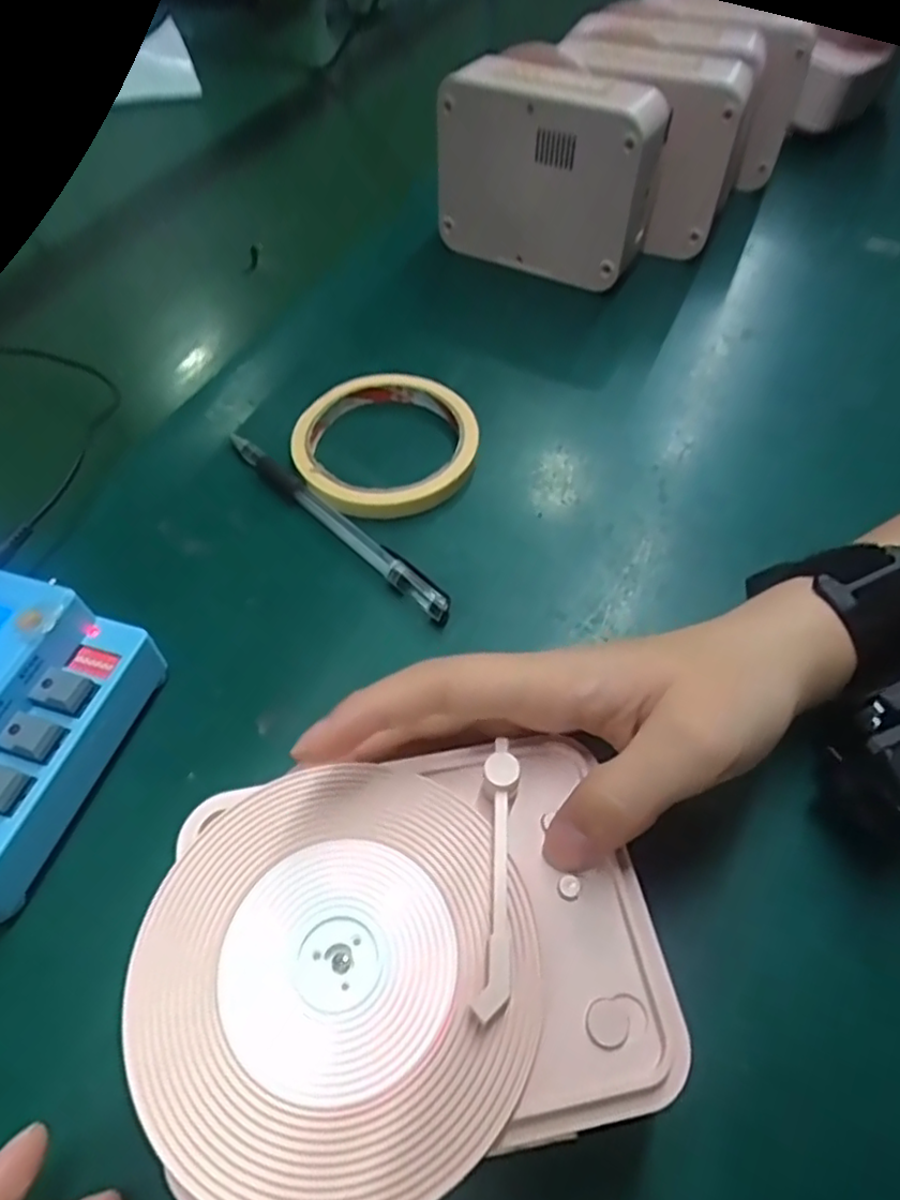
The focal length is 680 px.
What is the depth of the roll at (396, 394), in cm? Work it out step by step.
Edge pixels: (290, 443), (480, 443)
Physical span ≈ 9.5 cm
Apparent span = 480 - 290 = 190 px
Distance = focal length * physical span / apparent span = 680 * 9.5 / 190 = 34.0 cm
